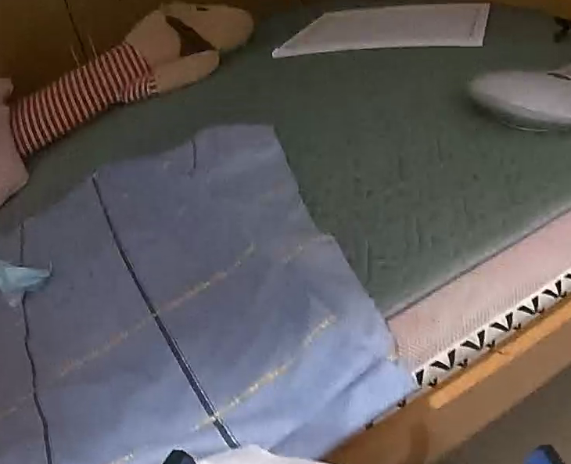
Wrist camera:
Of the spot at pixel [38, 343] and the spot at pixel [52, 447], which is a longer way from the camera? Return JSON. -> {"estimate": "spot at pixel [38, 343]"}
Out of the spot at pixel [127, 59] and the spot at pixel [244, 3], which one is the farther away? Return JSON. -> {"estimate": "spot at pixel [244, 3]"}
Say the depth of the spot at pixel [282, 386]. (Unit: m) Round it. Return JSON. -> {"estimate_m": 0.38}
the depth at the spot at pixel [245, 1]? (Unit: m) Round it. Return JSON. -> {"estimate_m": 1.56}
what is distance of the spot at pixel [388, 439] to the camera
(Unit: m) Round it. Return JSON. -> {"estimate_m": 0.36}
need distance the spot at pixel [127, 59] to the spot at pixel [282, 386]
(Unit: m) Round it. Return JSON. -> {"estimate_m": 1.10}
